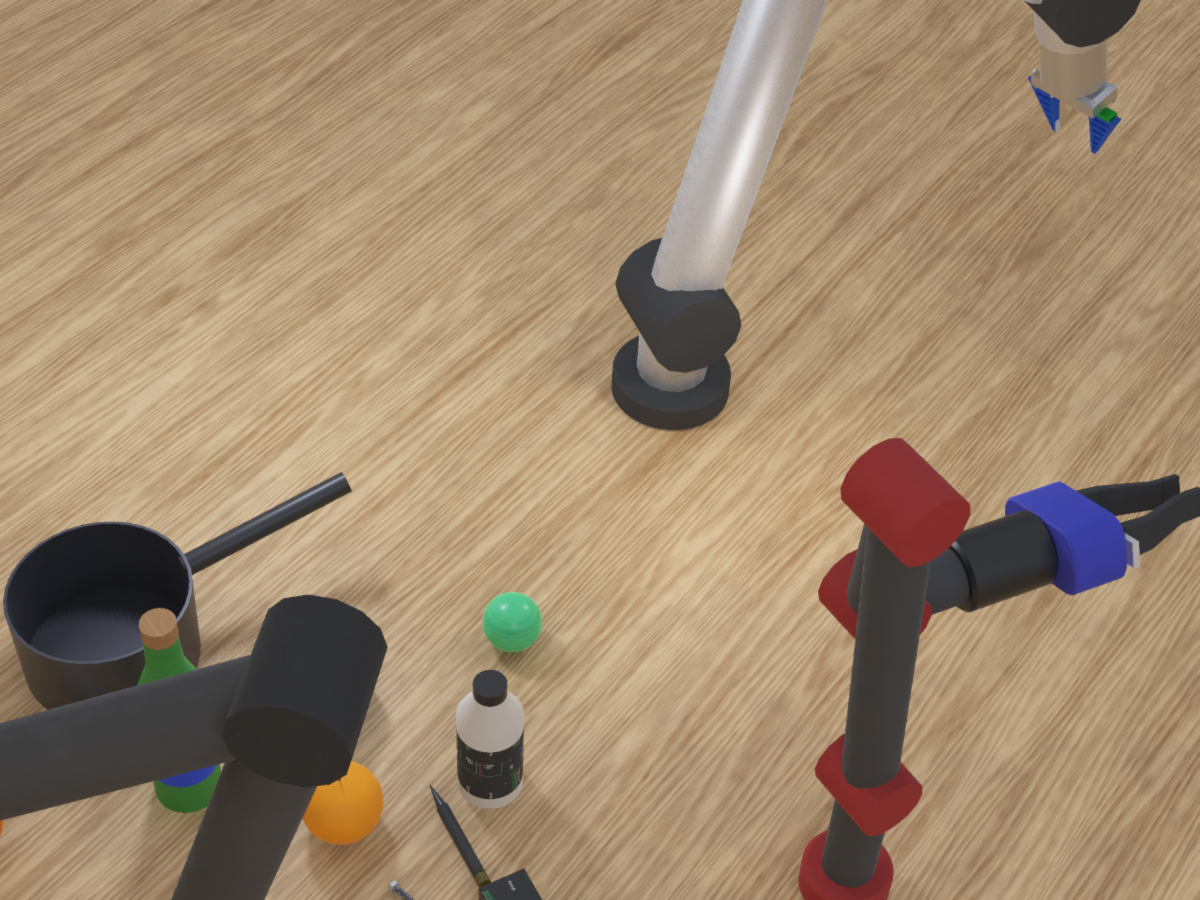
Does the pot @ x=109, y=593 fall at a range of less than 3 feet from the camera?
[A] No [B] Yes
A
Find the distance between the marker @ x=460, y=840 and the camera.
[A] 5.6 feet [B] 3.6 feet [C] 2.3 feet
A
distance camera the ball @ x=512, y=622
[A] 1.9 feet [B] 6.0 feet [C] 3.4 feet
B
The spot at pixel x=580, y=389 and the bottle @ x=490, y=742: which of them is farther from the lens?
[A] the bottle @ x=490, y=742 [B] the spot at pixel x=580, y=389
B
